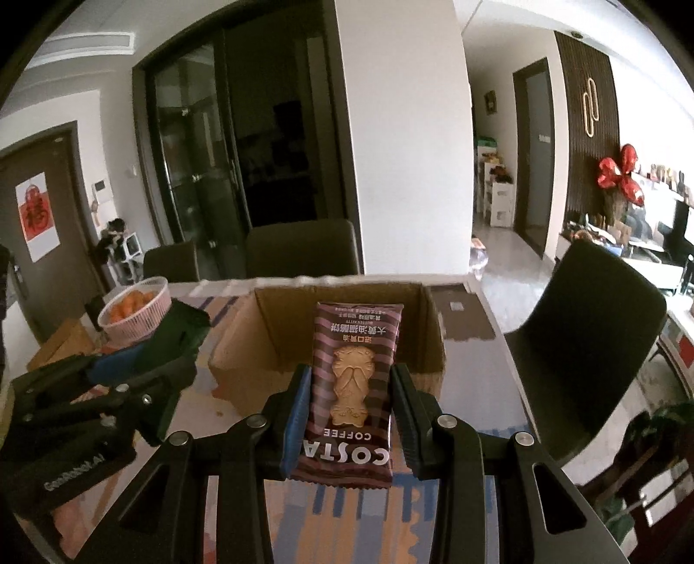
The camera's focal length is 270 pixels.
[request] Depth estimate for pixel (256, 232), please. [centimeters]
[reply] I'd say 82.6 cm.
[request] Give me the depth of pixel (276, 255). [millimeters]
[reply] That's 819 mm.
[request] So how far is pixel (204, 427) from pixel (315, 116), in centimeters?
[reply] roughly 153.2 cm
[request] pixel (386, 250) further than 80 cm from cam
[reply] yep
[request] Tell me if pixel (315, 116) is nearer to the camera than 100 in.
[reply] yep
